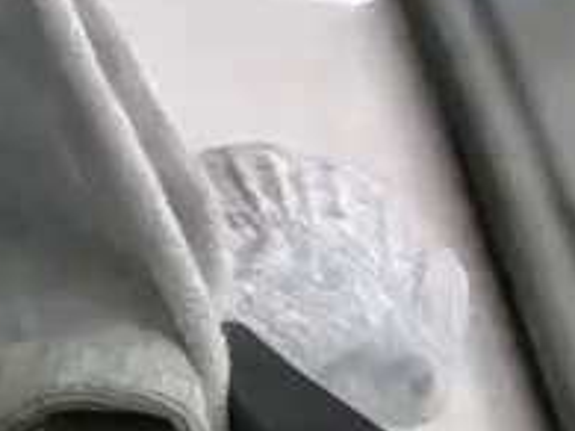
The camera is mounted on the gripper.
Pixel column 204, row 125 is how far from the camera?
Depth: 43.7 centimetres.
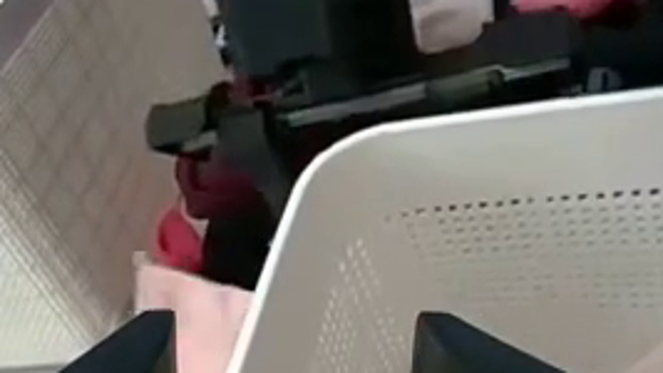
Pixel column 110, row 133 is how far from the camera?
Depth: 50.2 centimetres.
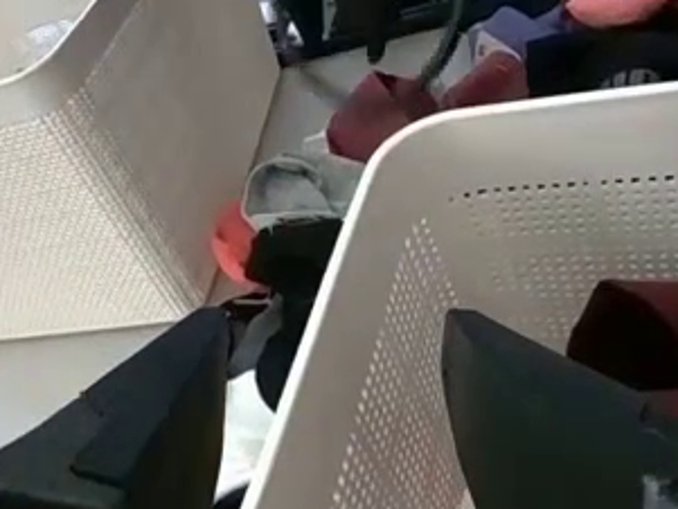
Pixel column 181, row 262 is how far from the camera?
Depth: 48.3 centimetres.
